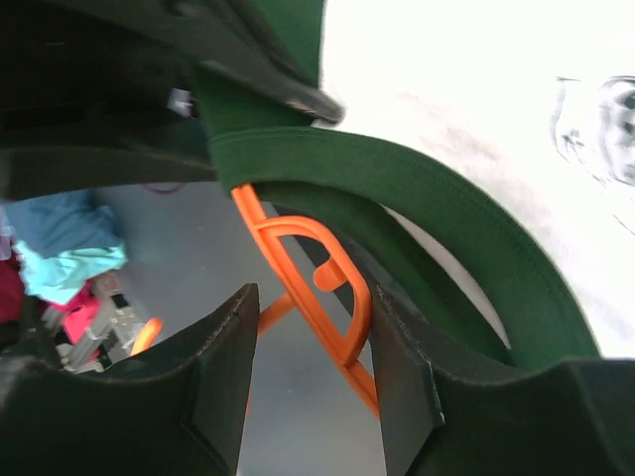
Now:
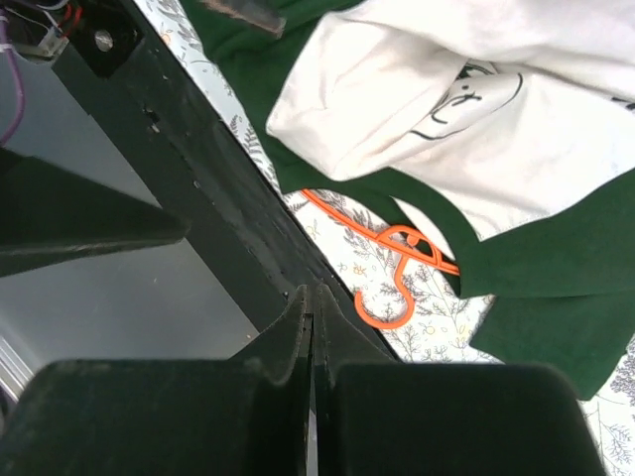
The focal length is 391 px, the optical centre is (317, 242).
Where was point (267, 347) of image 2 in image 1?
on the gripper
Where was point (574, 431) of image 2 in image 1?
on the gripper
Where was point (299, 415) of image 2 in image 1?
on the gripper
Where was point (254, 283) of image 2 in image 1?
hidden
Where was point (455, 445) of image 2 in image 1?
on the gripper
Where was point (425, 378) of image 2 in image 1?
on the gripper
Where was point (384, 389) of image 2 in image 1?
on the gripper
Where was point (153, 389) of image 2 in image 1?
on the gripper
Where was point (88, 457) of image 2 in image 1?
on the gripper
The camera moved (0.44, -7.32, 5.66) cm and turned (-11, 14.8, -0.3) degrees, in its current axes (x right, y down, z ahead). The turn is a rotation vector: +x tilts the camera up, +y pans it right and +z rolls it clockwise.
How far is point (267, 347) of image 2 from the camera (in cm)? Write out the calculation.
Match in image 1: it moves with the camera, so can't triangulate
Estimated depth ≈ 8.5 cm
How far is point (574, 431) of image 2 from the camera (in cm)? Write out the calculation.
Match in image 1: it moves with the camera, so can't triangulate
Estimated depth ≈ 3.0 cm
